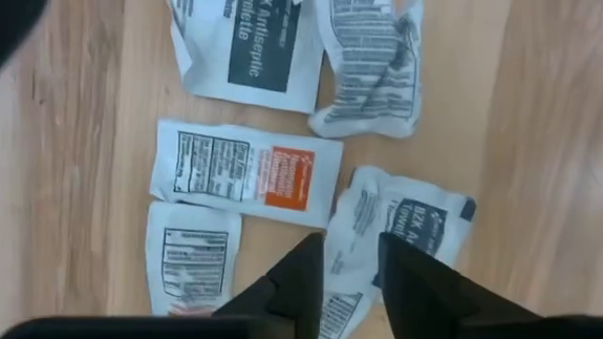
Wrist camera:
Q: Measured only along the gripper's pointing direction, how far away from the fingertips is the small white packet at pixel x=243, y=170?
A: Approximately 1.5 centimeters.
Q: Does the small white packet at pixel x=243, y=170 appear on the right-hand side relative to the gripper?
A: no
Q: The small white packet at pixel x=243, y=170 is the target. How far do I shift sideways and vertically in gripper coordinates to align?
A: Left by 3.7 centimeters, up by 2.2 centimeters.
